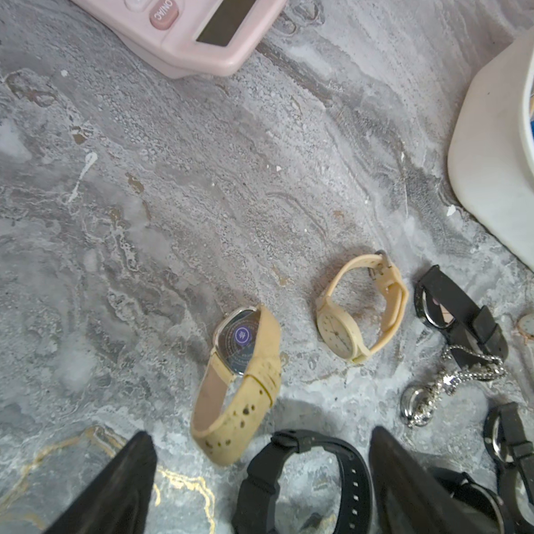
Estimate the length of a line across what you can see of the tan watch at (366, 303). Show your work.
True size ≈ 6.3 cm
Edge pixels: (323, 339), (401, 275)
Apparent size = √((401 - 323)² + (339 - 275)²) = 101 px
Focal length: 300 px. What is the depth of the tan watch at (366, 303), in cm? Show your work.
Distance = focal length × true size / apparent size = 300 × 6.3 / 101 = 18.7 cm
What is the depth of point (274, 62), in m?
0.202
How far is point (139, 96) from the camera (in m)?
0.168
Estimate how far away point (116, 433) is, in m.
0.148
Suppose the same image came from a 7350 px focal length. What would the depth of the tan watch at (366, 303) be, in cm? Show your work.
Distance = focal length × true size / apparent size = 7350 × 6.3 / 101 = 458.5 cm
